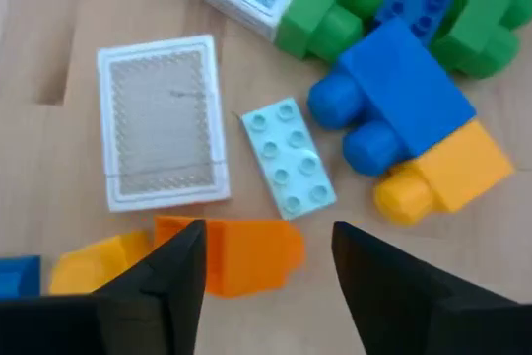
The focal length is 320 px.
If you sort the pale cyan brick seen at (288,159) and the white-bordered card seen at (164,122) by x ascending, which is at index 0, the pale cyan brick seen at (288,159) or the white-bordered card seen at (164,122)? Return JSON.
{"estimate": "the white-bordered card"}

Cropping in from just one edge, from which edge, bottom or top, would the white-bordered card seen at (164,122) survive longer than the orange block seen at (246,255)? Return JSON.
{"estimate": "bottom"}

Hit the white-bordered card seen at (164,122) sideways toward the nearest side edge of the frame. Which way is that, right or left? Return JSON.
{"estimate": "left"}

